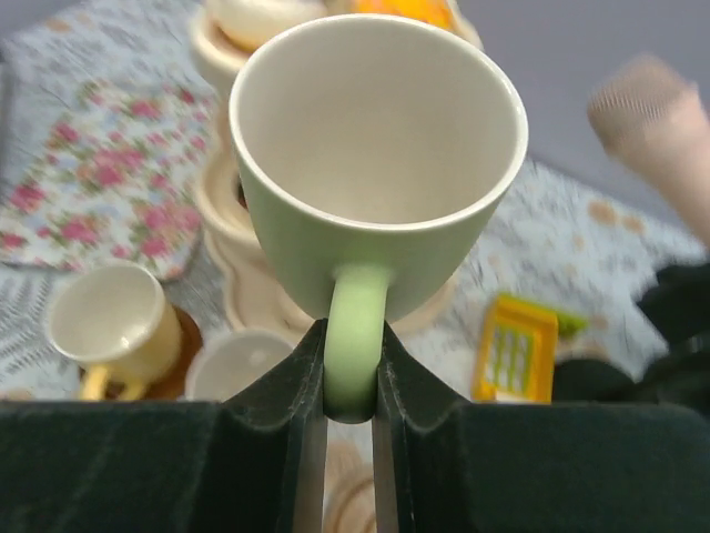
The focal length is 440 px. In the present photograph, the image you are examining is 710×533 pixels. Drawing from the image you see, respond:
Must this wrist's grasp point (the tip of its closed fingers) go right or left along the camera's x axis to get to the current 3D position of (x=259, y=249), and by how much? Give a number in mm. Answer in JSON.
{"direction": "left", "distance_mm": 67}

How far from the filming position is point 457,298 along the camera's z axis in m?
0.475

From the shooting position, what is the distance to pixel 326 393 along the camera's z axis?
10.0cm

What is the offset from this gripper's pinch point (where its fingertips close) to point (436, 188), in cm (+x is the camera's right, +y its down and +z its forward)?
(3.2, -5.0, 1.5)

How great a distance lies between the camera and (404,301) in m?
0.136

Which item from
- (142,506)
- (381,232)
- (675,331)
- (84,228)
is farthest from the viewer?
(84,228)

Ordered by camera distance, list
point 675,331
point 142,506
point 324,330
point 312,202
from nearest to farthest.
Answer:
point 142,506
point 324,330
point 312,202
point 675,331

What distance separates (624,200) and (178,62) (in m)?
0.659

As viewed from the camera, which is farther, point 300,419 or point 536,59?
point 536,59

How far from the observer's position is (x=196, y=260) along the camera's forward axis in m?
0.471

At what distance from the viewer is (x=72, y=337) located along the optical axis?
32.2cm

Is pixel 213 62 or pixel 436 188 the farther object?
pixel 213 62

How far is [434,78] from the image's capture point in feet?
0.472

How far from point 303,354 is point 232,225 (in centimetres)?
22.9

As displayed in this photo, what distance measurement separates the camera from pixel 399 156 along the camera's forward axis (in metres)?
0.169

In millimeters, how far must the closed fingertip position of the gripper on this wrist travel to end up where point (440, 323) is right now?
323

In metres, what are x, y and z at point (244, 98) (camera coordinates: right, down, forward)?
(-0.030, -0.047, 0.119)

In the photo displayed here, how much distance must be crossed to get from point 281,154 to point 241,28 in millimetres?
145

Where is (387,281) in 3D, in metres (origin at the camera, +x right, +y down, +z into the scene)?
(0.009, 0.003, 0.117)

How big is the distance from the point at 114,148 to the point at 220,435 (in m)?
0.603

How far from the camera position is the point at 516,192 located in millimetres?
563

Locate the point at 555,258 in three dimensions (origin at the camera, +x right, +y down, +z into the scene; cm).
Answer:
(23.6, -1.6, 51.4)

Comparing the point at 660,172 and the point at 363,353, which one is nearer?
the point at 363,353

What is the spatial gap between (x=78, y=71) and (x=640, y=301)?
0.735 m

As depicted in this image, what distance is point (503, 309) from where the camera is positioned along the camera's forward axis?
442mm

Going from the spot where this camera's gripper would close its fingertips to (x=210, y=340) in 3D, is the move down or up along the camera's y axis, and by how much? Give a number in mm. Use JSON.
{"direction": "down", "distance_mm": 48}

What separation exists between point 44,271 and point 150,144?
0.199 meters
